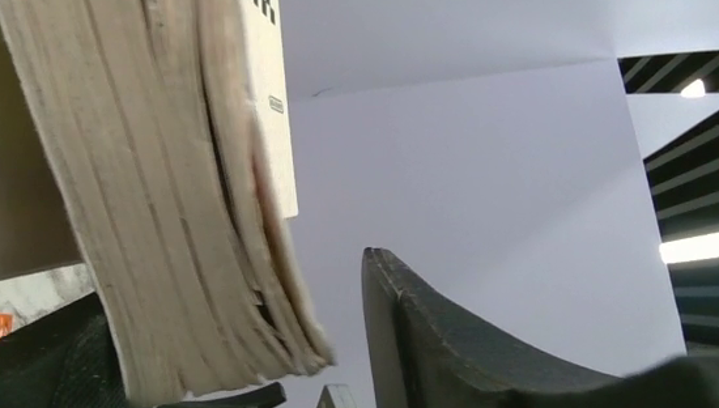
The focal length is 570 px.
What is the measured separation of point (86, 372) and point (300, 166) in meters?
1.003

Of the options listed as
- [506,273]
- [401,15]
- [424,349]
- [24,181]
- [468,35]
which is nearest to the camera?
[424,349]

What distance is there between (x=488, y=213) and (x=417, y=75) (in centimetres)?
27.6

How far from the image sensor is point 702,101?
3.955 ft

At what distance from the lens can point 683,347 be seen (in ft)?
3.083

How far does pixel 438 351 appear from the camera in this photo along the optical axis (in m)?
0.083

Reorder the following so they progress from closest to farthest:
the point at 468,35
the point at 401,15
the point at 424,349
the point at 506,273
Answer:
the point at 424,349
the point at 401,15
the point at 468,35
the point at 506,273

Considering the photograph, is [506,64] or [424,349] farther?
[506,64]

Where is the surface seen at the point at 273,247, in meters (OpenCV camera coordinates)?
(-0.014, 0.007, 0.089)

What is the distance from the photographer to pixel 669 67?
3.088 metres

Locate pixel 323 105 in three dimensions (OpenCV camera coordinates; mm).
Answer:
(-72, -191, 1090)

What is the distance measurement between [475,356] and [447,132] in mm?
993

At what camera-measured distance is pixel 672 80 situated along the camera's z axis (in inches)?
120.13

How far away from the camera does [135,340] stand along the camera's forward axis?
3.54 inches

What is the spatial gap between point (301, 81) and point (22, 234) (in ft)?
3.071

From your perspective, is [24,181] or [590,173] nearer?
[24,181]

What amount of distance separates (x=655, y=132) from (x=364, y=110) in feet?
2.198

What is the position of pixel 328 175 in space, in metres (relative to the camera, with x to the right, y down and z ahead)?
(-0.060, -0.053, 1.065)

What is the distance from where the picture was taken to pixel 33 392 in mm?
62

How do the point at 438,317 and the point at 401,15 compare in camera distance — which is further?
the point at 401,15

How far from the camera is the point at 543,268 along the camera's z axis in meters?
0.988

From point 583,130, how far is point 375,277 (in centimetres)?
98.6

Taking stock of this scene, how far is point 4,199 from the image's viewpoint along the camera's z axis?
0.366ft
